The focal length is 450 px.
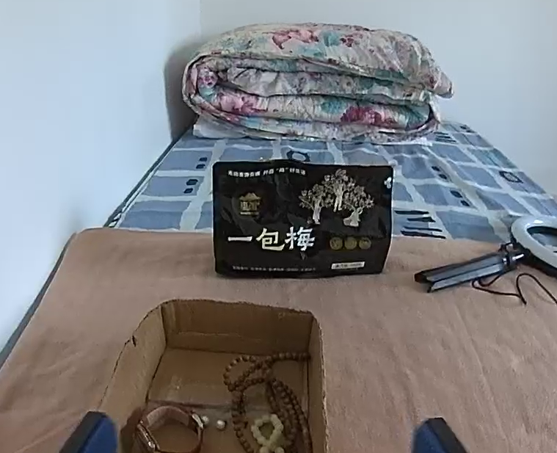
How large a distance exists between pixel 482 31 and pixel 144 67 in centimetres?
127.4

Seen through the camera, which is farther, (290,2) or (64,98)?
(290,2)

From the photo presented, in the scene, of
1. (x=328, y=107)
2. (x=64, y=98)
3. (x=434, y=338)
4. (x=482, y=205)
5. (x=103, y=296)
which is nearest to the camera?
(x=434, y=338)

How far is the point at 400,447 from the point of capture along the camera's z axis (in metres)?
0.360

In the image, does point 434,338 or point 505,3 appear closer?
point 434,338

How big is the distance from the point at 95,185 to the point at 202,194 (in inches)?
8.74

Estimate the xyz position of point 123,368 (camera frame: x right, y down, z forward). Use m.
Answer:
(-0.136, 0.122, 0.367)

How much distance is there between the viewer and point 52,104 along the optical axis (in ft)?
1.906

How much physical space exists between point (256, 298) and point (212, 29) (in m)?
1.308

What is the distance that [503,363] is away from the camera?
0.460 m

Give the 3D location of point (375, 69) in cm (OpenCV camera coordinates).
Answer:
(25.6, -42.4, 114.2)

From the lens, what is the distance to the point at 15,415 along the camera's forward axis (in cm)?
36.1

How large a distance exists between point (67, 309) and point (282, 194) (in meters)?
0.308

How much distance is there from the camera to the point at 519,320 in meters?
0.535

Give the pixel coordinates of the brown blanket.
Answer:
(442, 411)

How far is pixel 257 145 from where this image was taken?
47.09 inches

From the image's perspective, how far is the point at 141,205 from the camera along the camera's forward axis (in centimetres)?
83.7

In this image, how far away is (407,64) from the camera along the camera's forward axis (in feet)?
3.706
